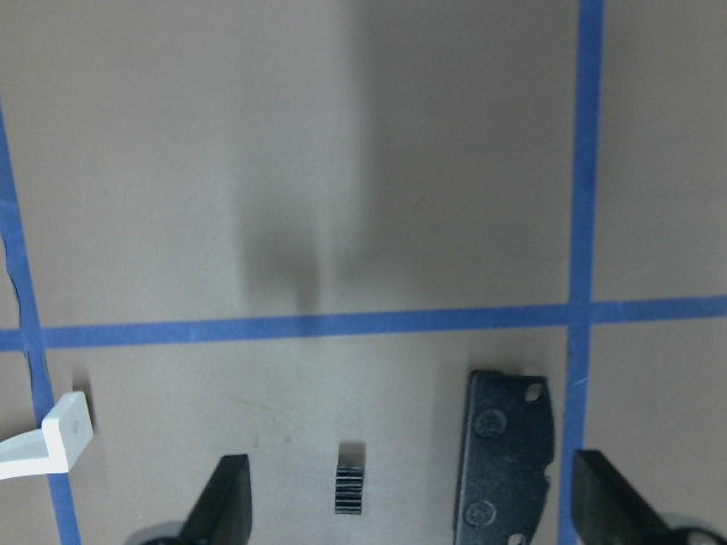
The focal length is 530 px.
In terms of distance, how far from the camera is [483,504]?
0.239 m

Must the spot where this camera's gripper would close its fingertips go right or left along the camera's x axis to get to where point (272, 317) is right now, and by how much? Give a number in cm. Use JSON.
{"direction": "left", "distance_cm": 5.4}

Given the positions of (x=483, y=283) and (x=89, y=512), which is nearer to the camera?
(x=483, y=283)

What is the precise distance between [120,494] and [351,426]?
0.114m

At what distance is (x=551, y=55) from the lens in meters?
0.206

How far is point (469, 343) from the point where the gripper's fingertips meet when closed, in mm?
84

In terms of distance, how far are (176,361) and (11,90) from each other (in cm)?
12.8

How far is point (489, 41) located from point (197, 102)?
0.117 m

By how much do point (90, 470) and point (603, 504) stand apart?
0.224m

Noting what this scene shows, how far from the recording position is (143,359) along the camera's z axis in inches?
9.17

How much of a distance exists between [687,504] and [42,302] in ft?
1.022

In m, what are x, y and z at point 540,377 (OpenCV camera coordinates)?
(0.075, 0.045, 0.228)

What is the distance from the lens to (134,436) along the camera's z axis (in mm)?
241

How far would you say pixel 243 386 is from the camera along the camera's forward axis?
23.6 cm

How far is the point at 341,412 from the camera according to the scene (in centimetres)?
23.9

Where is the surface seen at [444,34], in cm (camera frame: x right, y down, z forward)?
(3.0, -9.3, 20.4)

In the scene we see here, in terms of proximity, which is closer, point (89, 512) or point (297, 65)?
point (297, 65)

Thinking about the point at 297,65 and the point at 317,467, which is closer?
the point at 297,65

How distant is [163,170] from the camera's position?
0.706 feet

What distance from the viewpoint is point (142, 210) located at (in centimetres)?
21.9

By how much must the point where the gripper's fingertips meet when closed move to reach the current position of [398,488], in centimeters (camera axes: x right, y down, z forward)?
(0.2, 4.3, 8.8)

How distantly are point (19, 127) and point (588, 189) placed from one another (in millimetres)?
233

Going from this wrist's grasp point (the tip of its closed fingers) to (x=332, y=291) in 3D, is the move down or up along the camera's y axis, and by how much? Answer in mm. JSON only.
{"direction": "up", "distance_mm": 50}

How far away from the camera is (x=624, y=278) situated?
8.92 inches

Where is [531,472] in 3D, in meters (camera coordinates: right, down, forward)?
(0.074, 0.089, 0.235)
